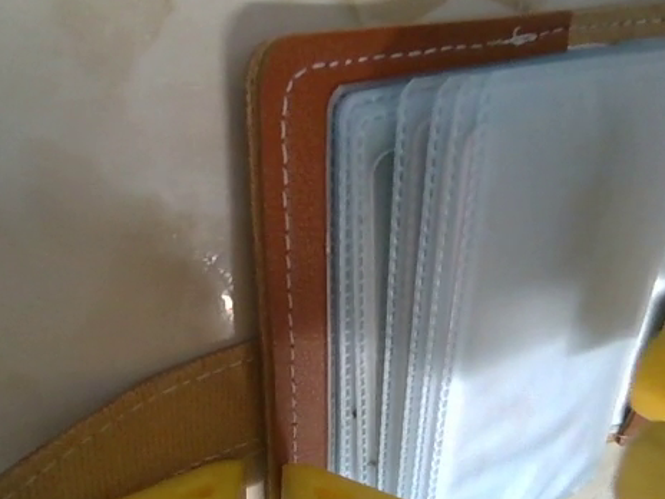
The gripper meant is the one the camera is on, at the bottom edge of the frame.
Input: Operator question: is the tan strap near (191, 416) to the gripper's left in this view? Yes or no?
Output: Yes
